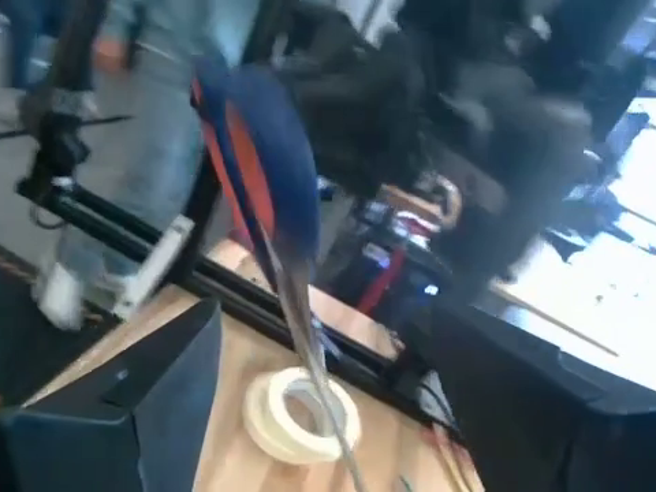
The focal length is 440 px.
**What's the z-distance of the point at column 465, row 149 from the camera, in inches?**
Looks like 7.9 in.

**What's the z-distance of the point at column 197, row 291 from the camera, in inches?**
Looks like 24.8 in.

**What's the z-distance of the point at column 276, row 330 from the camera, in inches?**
Looks like 24.8 in.

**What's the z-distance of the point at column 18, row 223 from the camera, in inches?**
Looks like 66.2 in.

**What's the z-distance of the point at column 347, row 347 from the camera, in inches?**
Looks like 26.3 in.

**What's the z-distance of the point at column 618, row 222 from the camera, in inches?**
Looks like 156.5 in.

